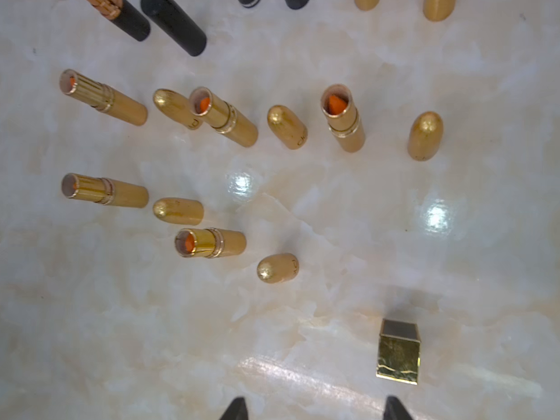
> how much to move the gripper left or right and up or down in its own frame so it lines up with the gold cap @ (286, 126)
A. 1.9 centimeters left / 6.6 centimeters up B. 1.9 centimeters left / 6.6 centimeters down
A. 1.9 centimeters left / 6.6 centimeters up
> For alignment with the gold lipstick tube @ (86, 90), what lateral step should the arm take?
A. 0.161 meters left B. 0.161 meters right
A. 0.161 meters left
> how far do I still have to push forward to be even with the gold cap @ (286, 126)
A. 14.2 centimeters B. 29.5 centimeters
A. 14.2 centimeters
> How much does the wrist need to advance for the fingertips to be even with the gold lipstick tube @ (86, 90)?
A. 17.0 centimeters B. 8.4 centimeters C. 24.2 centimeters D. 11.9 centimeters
A. 17.0 centimeters
